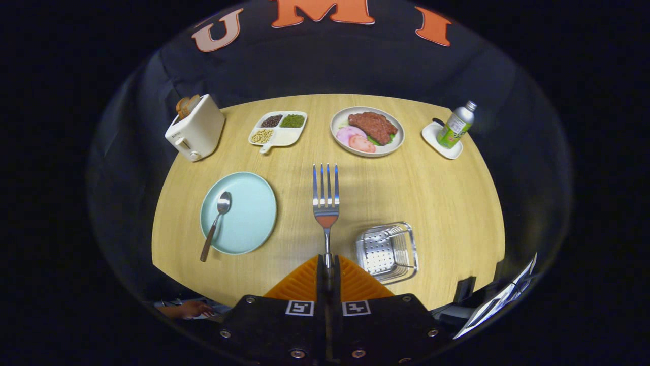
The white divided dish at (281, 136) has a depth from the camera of 434 mm.
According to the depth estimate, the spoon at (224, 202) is 348 mm from the camera.
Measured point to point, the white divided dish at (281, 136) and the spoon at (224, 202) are 253 mm apart.
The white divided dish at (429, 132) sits 431 mm from the camera.
